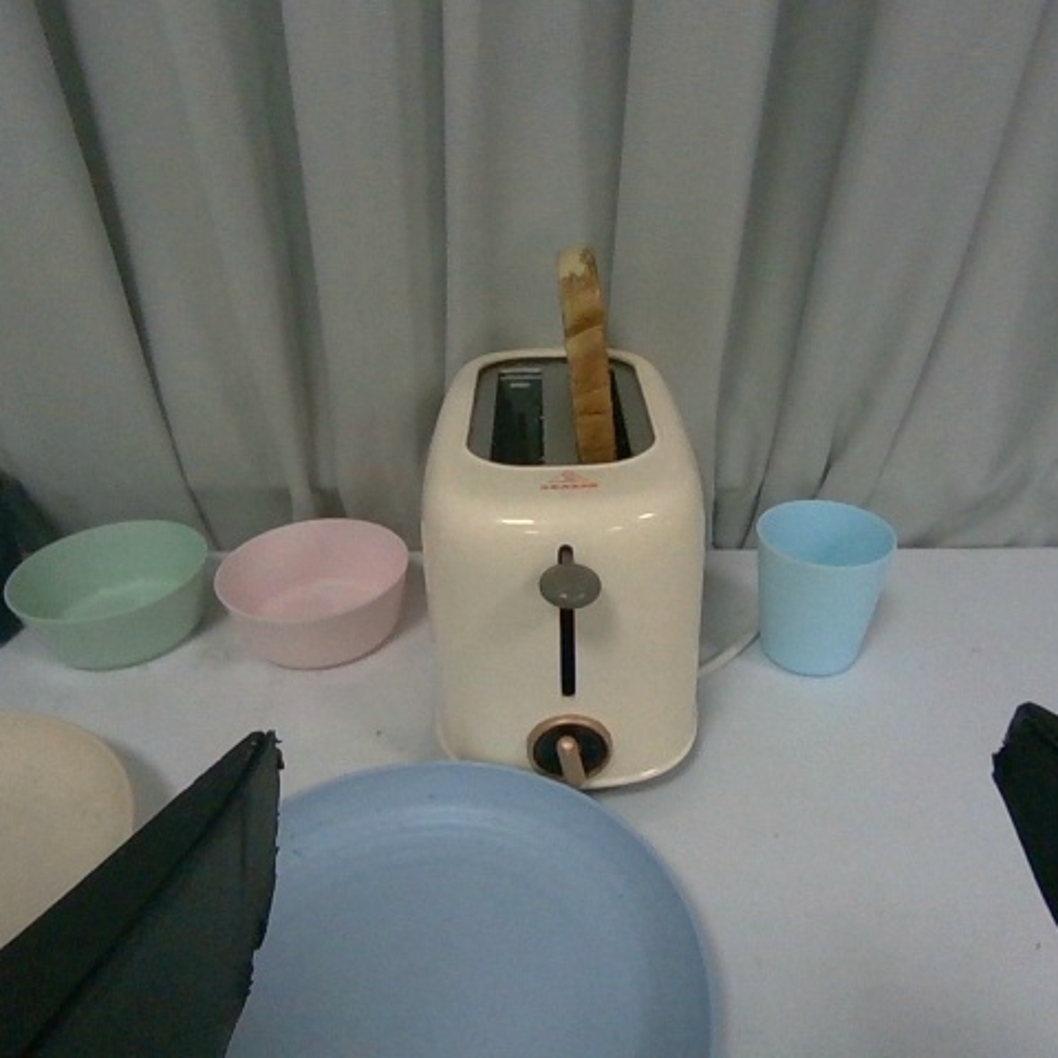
**Seen from the camera, does reaching the cream toaster at <563, 563> from its right put the hand between the blue cup at <803, 618> and the cream toaster at <563, 563>?**
yes

**A tool is carried from the cream toaster at <563, 563> straight over to the blue cup at <803, 618>. Does it head left or right in the picture?**
right

